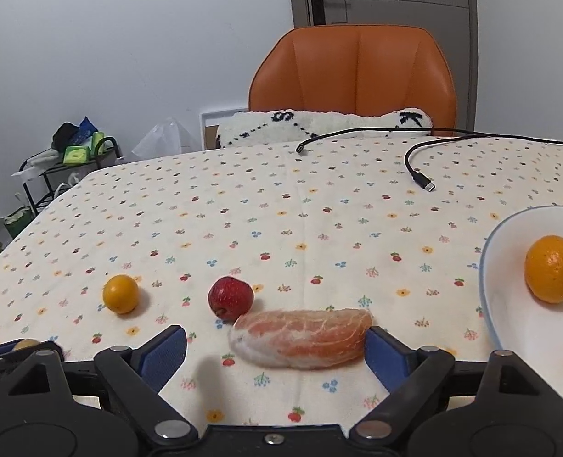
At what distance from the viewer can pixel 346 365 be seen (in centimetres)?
15.4

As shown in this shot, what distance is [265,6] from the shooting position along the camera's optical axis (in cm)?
132.4

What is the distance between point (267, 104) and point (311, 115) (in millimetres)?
122

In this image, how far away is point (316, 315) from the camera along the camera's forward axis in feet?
0.533

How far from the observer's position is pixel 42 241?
0.296m

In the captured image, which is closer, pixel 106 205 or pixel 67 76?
pixel 106 205

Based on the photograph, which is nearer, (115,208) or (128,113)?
(115,208)

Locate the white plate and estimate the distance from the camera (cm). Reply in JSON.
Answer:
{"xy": [540, 341], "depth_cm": 13.7}

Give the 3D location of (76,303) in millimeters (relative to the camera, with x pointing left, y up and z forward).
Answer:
(148, -52, 211)

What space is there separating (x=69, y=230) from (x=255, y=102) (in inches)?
22.79

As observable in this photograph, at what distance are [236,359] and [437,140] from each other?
0.360 m

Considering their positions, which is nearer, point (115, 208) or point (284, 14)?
point (115, 208)

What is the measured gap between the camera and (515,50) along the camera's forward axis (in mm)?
1010

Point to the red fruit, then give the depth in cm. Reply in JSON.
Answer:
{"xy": [230, 297], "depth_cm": 18.0}

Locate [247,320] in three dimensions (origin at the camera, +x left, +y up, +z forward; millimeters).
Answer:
(17, -45, 164)

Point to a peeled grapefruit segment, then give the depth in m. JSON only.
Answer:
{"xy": [301, 338], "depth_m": 0.149}

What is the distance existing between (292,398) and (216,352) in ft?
0.161

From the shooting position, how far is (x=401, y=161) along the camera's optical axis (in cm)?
35.4

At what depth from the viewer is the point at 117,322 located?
0.633ft

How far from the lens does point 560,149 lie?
36.9cm
